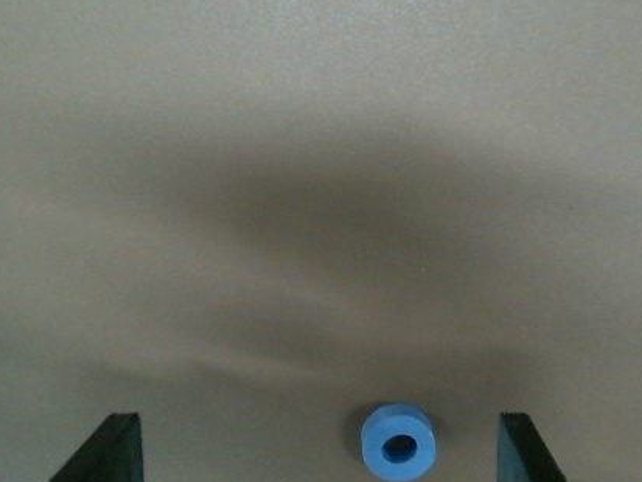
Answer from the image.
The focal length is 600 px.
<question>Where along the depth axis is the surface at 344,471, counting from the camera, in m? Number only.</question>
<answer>0.213</answer>
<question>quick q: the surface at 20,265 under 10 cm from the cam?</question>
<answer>no</answer>
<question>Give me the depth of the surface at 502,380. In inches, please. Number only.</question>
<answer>7.9</answer>
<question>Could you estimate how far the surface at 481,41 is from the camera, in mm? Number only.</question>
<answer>168</answer>
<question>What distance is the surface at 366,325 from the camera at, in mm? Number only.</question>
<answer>196</answer>
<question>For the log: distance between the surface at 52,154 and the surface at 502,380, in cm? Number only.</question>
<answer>15.9</answer>
